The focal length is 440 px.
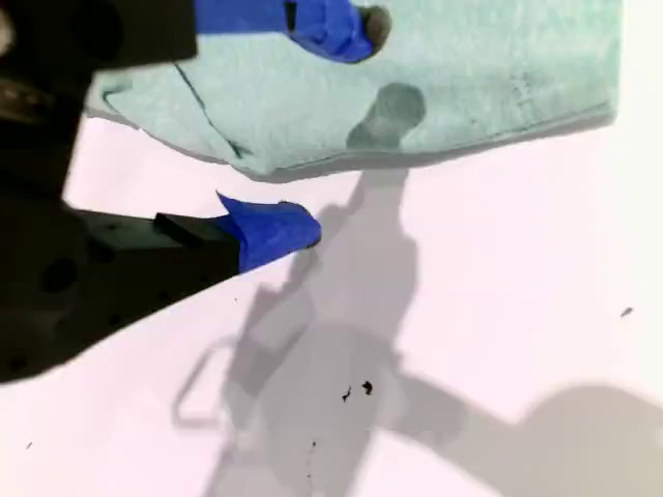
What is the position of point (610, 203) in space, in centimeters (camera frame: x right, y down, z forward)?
(5.3, -0.8, 9.4)

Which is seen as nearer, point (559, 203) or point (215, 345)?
point (559, 203)

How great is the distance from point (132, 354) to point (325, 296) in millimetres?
87

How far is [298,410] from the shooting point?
0.125 metres

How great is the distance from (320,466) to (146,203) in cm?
12.0

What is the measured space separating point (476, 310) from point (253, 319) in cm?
6.9

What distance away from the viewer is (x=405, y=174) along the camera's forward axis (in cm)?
11.8

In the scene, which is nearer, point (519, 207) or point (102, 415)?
point (519, 207)

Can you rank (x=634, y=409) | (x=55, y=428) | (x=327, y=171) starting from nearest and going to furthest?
(x=634, y=409) → (x=327, y=171) → (x=55, y=428)

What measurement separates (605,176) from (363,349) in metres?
0.072

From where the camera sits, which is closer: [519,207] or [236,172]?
[519,207]

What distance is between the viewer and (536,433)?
94 mm

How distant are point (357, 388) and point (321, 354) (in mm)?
14

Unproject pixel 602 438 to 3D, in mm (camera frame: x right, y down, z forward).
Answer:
(48, 42, 88)

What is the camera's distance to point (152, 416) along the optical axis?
154 mm

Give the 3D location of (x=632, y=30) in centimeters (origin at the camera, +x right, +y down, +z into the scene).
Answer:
(5.7, -4.8, 9.5)

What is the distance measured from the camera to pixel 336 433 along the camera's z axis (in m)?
0.118

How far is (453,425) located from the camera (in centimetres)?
10.3

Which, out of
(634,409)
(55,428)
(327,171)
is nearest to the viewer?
(634,409)

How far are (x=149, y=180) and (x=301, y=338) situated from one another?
97 mm

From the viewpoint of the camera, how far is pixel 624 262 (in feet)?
0.298

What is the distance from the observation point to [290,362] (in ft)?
0.422

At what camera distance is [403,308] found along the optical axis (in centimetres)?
11.4
